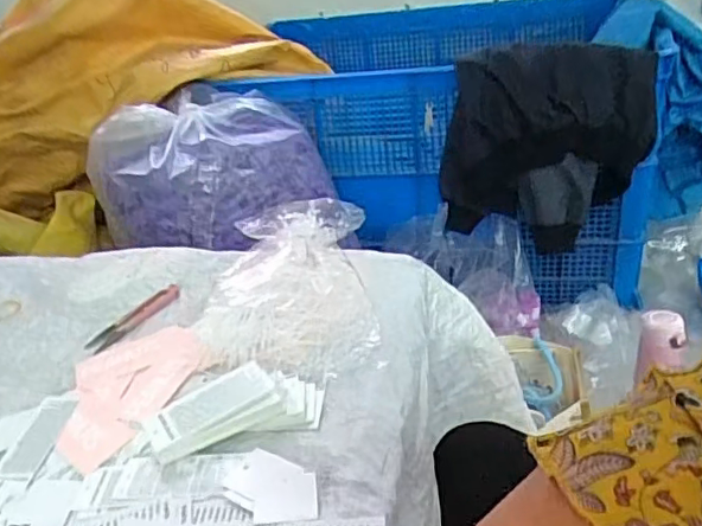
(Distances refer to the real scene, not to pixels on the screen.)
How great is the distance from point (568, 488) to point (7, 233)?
1.134 metres

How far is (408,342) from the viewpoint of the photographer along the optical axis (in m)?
0.576

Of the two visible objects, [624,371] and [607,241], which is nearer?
[624,371]

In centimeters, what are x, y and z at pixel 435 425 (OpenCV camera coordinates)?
(9.1, 17.5, 71.8)

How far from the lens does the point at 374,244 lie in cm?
132.7

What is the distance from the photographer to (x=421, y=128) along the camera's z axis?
130.6 cm

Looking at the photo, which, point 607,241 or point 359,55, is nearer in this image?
point 607,241

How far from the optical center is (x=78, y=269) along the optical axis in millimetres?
711

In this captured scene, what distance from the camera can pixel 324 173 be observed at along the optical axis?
1211 mm

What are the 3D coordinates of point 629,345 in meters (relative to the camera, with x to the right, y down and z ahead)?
(0.527, 0.156, 1.274)

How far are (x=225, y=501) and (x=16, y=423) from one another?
0.687 feet

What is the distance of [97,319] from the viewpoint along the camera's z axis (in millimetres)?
645

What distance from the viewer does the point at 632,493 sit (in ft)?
0.905

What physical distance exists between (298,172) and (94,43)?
17.60 inches

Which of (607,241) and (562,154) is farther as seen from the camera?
(607,241)

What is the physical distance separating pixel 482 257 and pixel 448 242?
71 millimetres

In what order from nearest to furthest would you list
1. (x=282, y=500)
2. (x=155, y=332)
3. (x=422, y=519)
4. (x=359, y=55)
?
(x=282, y=500)
(x=422, y=519)
(x=155, y=332)
(x=359, y=55)

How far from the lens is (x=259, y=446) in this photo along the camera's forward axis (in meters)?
0.475

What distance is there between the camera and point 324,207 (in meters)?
0.730

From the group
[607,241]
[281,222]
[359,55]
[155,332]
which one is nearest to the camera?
[155,332]

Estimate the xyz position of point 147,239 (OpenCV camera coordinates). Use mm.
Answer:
(-353, -40, 1154)

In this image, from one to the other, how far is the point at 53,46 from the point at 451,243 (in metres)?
0.827

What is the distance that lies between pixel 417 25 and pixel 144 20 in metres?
0.713
